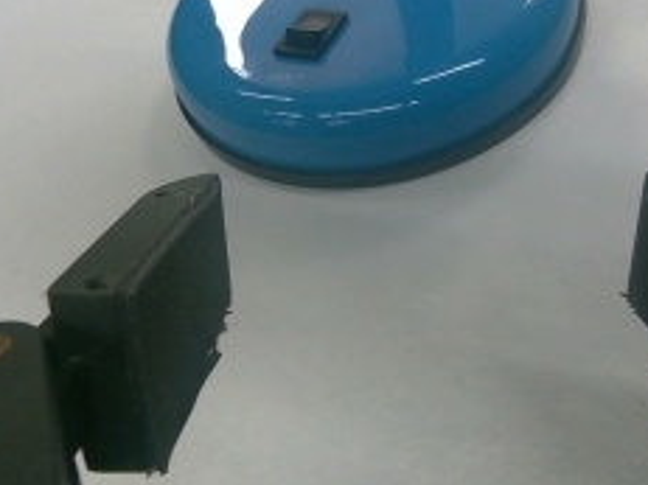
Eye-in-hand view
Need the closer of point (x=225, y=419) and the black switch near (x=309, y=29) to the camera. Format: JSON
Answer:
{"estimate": "point (x=225, y=419)"}
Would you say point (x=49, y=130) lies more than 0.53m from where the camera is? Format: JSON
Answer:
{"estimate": false}
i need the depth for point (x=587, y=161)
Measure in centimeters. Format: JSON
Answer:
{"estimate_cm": 15.9}
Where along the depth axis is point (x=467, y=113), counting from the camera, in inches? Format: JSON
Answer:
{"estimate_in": 6.4}
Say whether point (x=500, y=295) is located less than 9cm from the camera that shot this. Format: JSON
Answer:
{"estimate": false}
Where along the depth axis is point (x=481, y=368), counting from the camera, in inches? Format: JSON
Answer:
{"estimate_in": 5.3}
